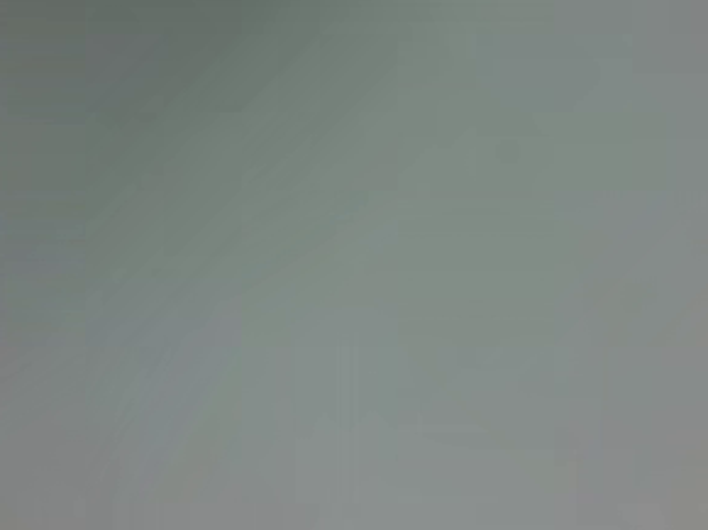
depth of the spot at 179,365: 469 millimetres
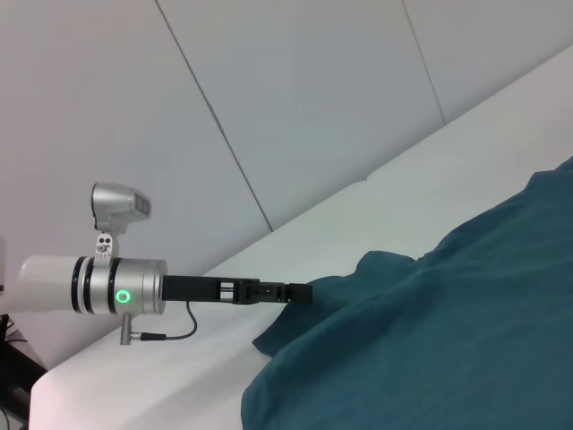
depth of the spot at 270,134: 882 millimetres
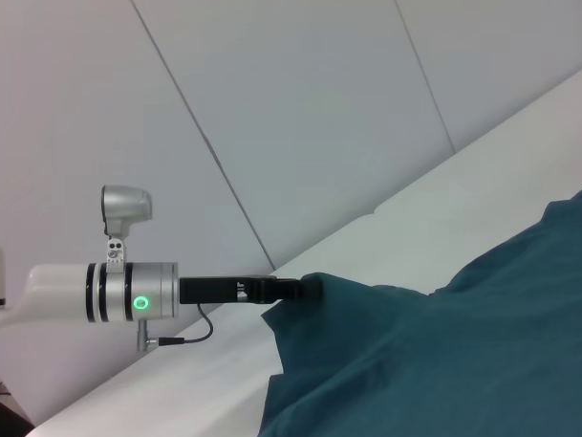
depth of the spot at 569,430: 344 millimetres
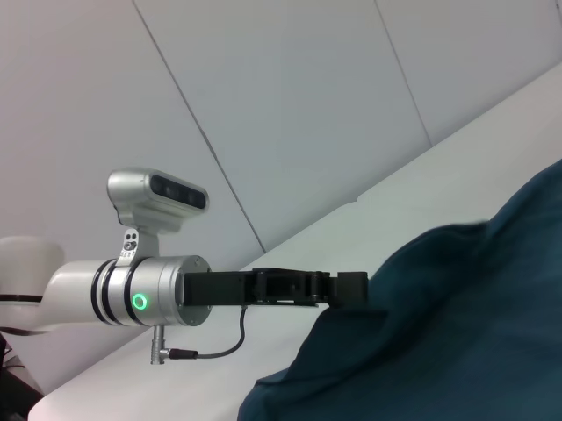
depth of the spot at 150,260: 439 millimetres
